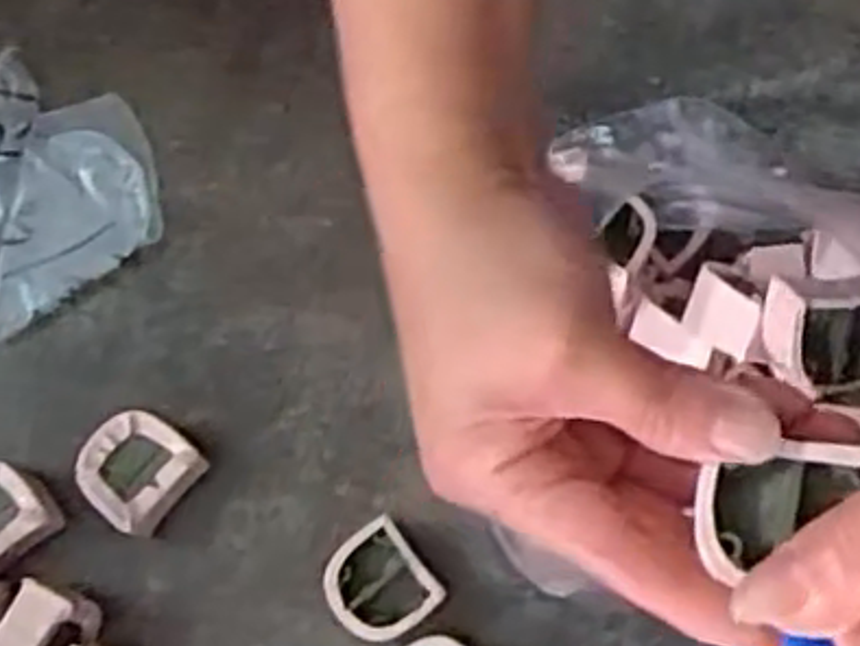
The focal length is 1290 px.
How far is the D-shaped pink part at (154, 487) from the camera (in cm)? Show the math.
Opposite edges: (173, 424), (98, 513)
Real size ~ 5.2 cm
Apparent size = sqrt((173 - 98)**2 + (513 - 424)**2) = 116 px
Distance = focal length * real size / apparent size = 1290 * 5.2 / 116 = 57.8 cm
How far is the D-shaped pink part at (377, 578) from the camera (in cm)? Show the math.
Opposite edges: (342, 542), (410, 631)
Real size ~ 4.9 cm
Apparent size = sqrt((410 - 342)**2 + (631 - 542)**2) = 112 px
Distance = focal length * real size / apparent size = 1290 * 4.9 / 112 = 56.4 cm
